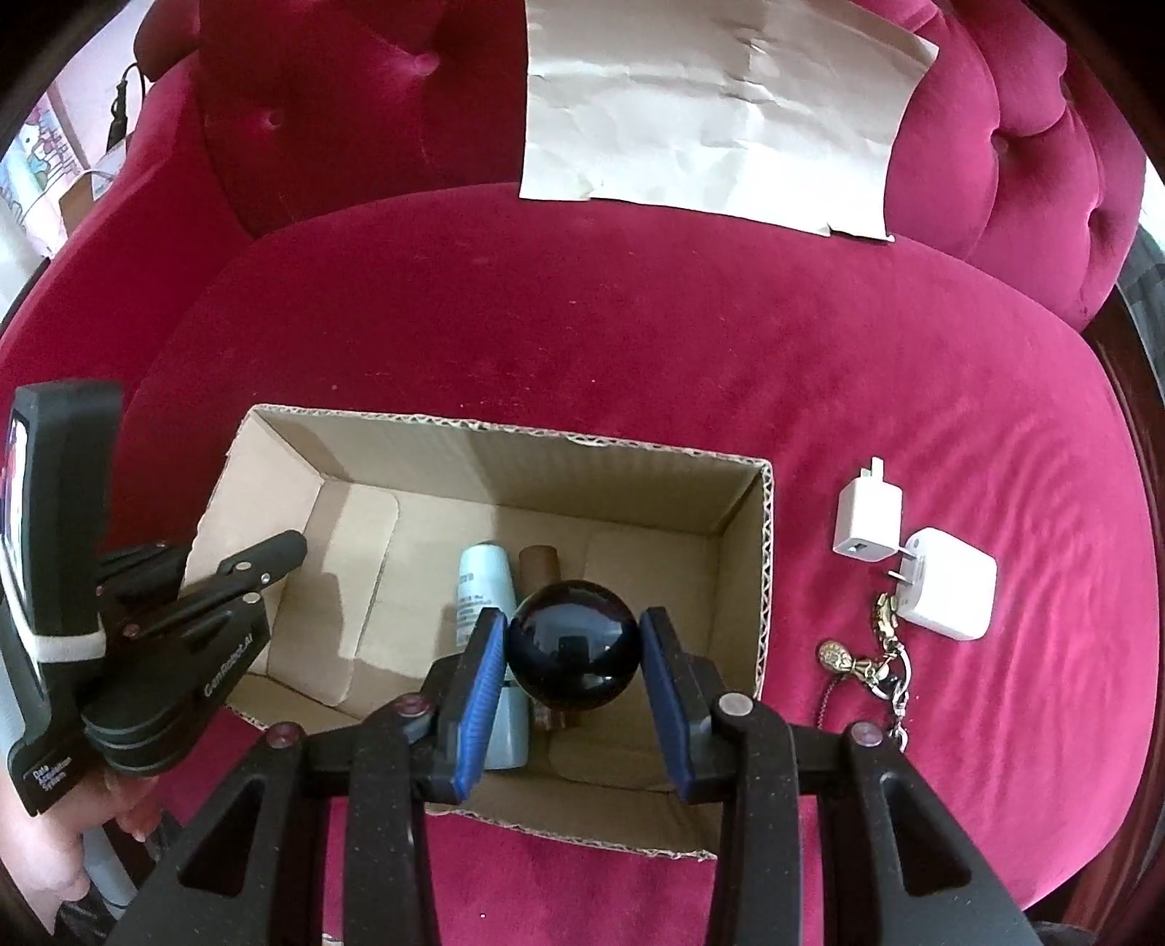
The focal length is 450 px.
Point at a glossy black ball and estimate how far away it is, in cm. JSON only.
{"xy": [572, 638], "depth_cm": 10.4}
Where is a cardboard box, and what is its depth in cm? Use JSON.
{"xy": [386, 497], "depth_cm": 20.4}
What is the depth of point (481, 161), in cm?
30.7
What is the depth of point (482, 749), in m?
0.076
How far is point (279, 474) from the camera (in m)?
0.177
